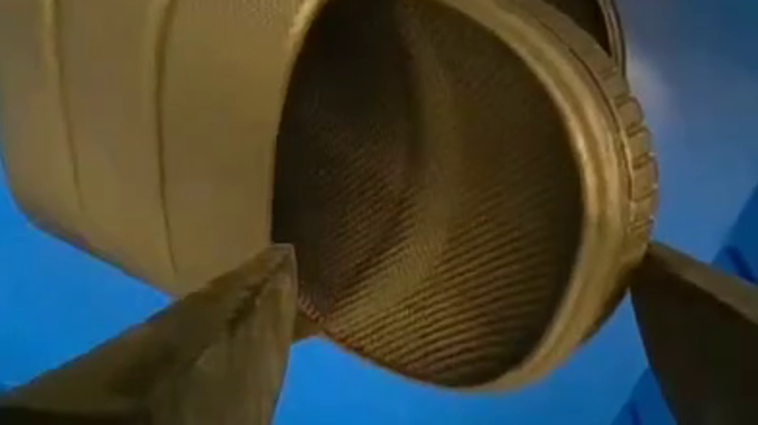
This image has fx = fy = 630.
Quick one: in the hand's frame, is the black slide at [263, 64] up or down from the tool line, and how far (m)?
0.030 m up

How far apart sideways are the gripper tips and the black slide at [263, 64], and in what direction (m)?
0.040 m left

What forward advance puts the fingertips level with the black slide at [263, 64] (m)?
0.030 m

